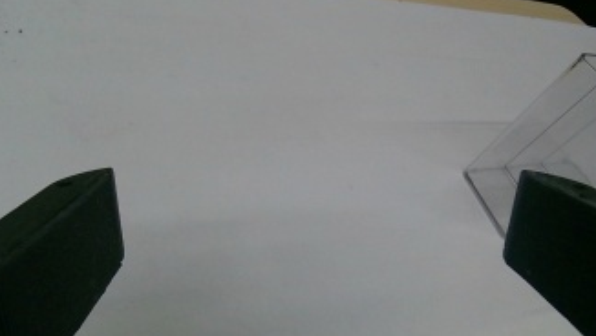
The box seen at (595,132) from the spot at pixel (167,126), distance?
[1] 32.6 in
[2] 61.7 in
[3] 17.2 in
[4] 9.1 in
4
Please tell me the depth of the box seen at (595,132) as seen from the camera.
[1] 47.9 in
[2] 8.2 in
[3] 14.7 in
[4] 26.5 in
2
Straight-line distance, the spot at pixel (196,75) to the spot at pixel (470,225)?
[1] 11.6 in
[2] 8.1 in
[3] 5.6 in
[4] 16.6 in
2
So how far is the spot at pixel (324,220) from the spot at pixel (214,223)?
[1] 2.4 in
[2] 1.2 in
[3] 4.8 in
1
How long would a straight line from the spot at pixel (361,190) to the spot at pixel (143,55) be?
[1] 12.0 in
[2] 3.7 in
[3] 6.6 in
3
